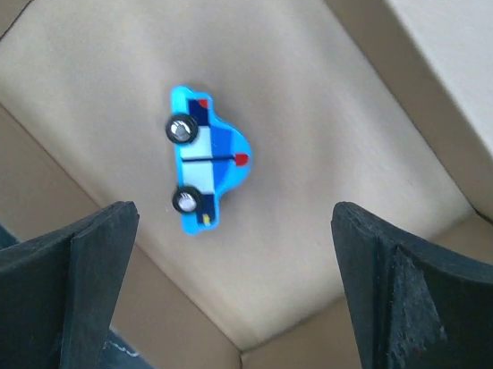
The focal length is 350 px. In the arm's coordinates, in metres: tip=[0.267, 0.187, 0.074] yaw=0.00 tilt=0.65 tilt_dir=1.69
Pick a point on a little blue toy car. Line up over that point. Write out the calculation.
Little blue toy car: pixel (213, 154)
Where the gripper would land: (241, 180)
Offset right in the image ≈ -0.014 m
Offset up in the image ≈ 0.015 m
Image right, in the arm's axes = (cos(yaw), sin(yaw)) = (cos(0.00), sin(0.00)) = (1.000, 0.000)
Image up, in the arm's axes = (-sin(yaw), cos(yaw)) = (0.000, 1.000)
Move = offset right · image right + offset up · image up = -0.014 · (1.000, 0.000) + 0.015 · (0.000, 1.000) = (-0.014, 0.015) m
Target = tip + move = (0.267, 0.187) + (-0.014, 0.015) = (0.253, 0.202) m
Distance to move = √((-0.014)² + 0.015²) = 0.021 m
Lined up to begin with (within 0.02 m)? 0.021 ≥ 0.02, so no
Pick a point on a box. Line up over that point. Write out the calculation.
Box: pixel (242, 301)
Where the gripper would land: (241, 180)
Offset right in the image ≈ -0.001 m
Offset up in the image ≈ -0.090 m
Image right, in the arm's axes = (cos(yaw), sin(yaw)) = (cos(0.00), sin(0.00)) = (1.000, 0.000)
Image up, in the arm's axes = (-sin(yaw), cos(yaw)) = (0.000, 1.000)
Move = offset right · image right + offset up · image up = -0.001 · (1.000, 0.000) + (-0.090) · (0.000, 1.000) = (-0.001, -0.090) m
Target = tip + move = (0.267, 0.187) + (-0.001, -0.090) = (0.266, 0.097) m
Distance to move = √((-0.001)² + (-0.090)²) = 0.090 m
Lined up to begin with (within 0.02 m)? 0.090 ≥ 0.02, so no
